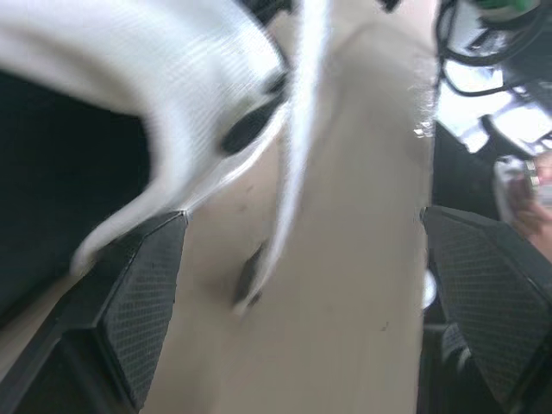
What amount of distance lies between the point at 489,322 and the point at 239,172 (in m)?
0.108

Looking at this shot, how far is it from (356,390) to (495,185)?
90.9 centimetres

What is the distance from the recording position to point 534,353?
5.9 cm

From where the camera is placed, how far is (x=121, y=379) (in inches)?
2.42

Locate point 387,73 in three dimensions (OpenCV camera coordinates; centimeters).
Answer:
(9.4, -11.4, 29.3)

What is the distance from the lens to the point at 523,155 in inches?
35.27

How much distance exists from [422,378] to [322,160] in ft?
0.371

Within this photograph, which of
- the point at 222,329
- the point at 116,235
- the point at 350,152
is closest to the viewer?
the point at 116,235

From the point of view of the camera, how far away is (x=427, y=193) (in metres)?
0.225

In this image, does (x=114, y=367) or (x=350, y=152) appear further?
(x=350, y=152)

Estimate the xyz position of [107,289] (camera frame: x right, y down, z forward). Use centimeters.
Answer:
(-3.1, 1.5, 6.1)

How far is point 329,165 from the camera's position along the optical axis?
0.186m

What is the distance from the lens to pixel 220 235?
12.8 centimetres

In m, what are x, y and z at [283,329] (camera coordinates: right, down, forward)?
(0.002, 0.044, 0.122)

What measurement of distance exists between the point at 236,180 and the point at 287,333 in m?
0.066

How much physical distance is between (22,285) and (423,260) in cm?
17.7

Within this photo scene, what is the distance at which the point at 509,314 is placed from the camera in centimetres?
6.5

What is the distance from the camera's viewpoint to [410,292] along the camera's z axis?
16.7 cm

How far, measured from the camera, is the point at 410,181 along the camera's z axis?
222 mm

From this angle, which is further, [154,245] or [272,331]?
[272,331]

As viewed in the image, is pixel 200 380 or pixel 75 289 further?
pixel 200 380

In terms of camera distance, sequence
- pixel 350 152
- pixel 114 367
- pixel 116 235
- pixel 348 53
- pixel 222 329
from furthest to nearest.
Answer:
pixel 348 53 > pixel 350 152 > pixel 222 329 > pixel 116 235 > pixel 114 367

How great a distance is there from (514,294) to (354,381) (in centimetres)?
8.1
